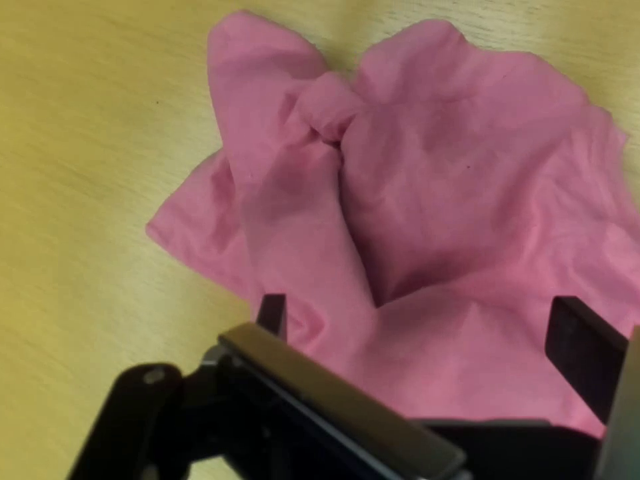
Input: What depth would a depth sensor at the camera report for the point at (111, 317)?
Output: 356 millimetres
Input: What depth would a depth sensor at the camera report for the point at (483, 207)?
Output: 240 millimetres
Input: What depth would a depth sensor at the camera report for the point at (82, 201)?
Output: 370 millimetres
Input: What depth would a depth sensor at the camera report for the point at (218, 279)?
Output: 317 millimetres
